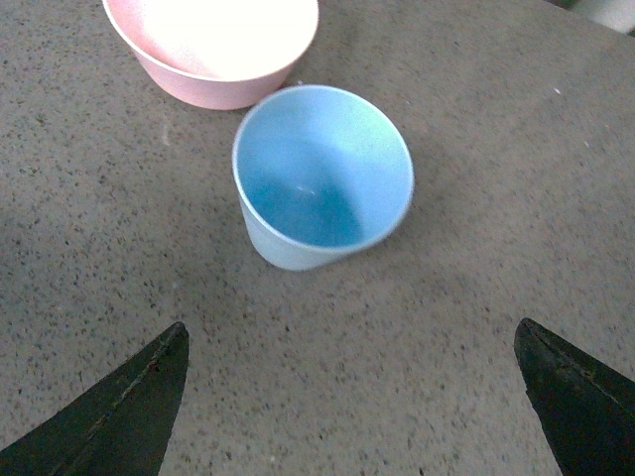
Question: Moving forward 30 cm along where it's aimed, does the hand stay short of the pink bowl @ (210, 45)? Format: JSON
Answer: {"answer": false}

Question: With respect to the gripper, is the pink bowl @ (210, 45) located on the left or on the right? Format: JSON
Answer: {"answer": "left"}

